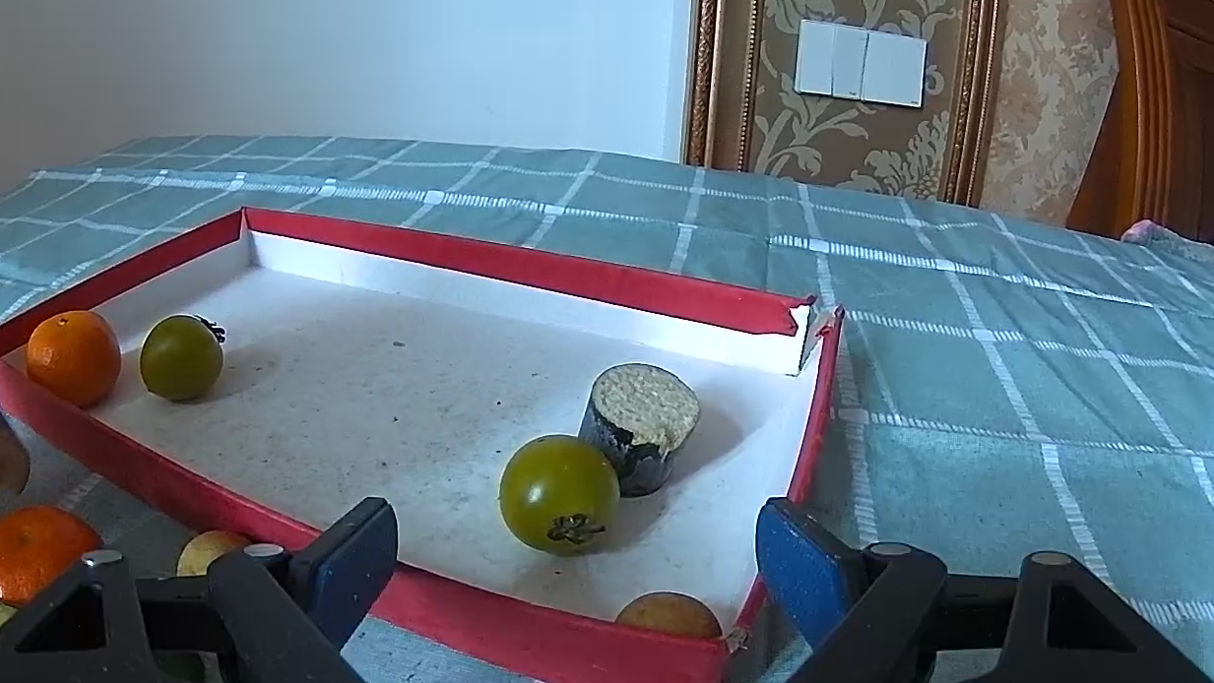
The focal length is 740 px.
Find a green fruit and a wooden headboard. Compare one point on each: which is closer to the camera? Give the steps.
Green fruit: at (560, 485), depth ≈ 19.8 cm
Wooden headboard: at (1200, 178), depth ≈ 79.2 cm
Depths: 19.8 < 79.2
Closer: green fruit
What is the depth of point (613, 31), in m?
0.85
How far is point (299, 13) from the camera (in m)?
0.81
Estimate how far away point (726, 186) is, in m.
0.57
